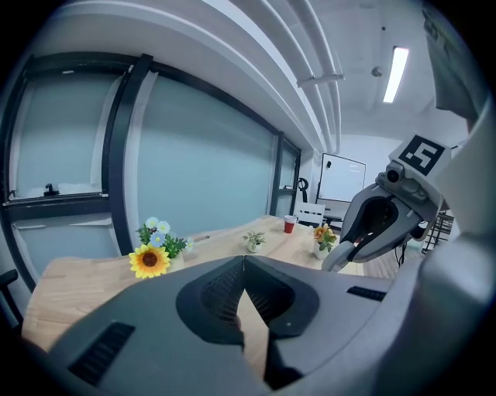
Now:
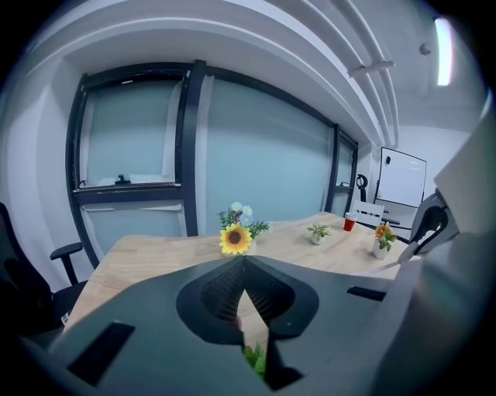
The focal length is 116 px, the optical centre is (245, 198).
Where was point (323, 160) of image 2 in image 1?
[267, 165]
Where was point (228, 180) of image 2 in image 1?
[162, 188]
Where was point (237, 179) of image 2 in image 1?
[173, 186]
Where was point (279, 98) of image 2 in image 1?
[224, 102]
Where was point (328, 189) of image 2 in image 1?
[272, 192]
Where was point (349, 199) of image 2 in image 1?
[293, 200]
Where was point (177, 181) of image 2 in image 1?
[104, 191]
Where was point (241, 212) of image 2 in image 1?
[156, 229]
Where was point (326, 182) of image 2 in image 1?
[270, 185]
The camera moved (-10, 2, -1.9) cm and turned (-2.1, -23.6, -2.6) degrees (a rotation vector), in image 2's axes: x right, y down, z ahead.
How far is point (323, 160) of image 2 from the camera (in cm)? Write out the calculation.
Match in image 1: (267, 165)
Lens distortion: too large to triangulate
Depth ≈ 127.1 cm
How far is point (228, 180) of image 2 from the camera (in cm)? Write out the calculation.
Match in image 1: (162, 188)
Lens distortion: too large to triangulate
Depth ≈ 86.3 cm
